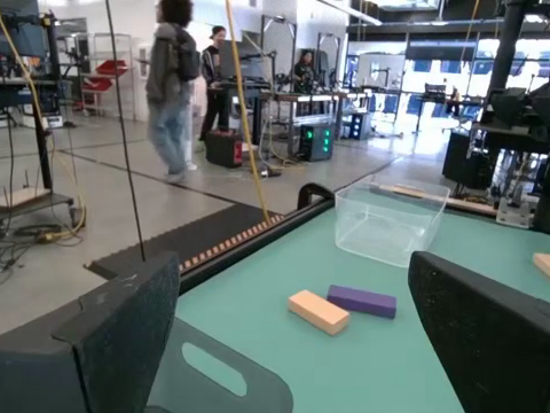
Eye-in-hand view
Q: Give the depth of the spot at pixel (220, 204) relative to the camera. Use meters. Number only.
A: 3.3
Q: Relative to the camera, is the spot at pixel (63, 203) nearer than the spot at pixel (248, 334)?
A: no
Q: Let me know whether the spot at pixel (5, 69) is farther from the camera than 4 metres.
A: no
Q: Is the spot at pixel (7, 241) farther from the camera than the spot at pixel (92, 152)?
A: no
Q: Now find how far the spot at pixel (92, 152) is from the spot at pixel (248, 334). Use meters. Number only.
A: 4.8
